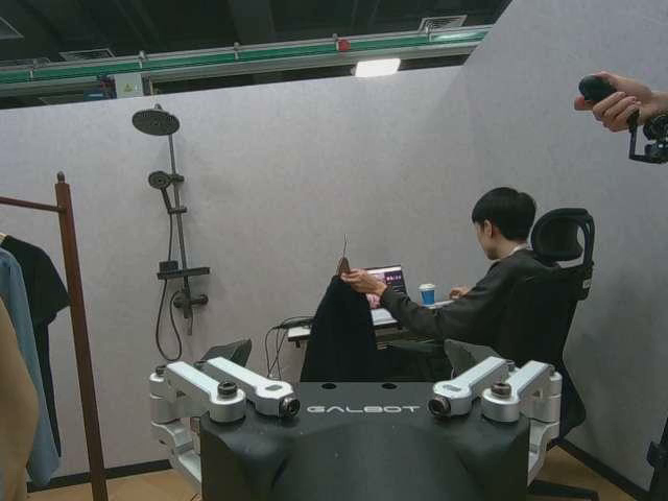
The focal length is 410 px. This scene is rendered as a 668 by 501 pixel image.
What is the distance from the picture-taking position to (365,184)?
246.5 cm

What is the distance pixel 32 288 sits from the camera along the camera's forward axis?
1143 millimetres

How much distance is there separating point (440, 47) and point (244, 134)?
2.924m

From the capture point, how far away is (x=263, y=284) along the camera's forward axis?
239.9 centimetres

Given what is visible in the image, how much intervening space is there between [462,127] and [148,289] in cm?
211.8

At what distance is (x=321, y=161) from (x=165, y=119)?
88.8cm

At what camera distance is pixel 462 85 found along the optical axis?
253.1cm

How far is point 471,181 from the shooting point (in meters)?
2.508

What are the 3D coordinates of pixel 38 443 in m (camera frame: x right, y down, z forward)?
(-0.759, 0.495, 1.052)

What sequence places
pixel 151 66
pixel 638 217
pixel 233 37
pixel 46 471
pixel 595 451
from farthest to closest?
1. pixel 233 37
2. pixel 151 66
3. pixel 595 451
4. pixel 638 217
5. pixel 46 471

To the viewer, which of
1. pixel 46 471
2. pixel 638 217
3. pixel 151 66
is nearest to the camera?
pixel 46 471

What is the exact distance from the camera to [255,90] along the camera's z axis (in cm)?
240.9

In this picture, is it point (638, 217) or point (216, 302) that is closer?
point (638, 217)

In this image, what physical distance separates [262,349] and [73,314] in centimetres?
105.3

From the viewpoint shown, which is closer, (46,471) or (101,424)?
(46,471)

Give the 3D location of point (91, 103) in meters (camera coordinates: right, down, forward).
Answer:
(-1.385, -0.866, 2.351)

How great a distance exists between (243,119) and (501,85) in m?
1.444

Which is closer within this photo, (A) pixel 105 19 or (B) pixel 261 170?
(B) pixel 261 170

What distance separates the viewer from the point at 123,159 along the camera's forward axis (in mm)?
2375

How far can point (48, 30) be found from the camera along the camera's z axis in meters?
4.045

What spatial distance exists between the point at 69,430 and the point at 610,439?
2684 millimetres

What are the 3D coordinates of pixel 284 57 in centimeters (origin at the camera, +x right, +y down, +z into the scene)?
(-46.1, -197.5, 411.8)

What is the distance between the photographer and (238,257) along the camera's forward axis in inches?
94.34
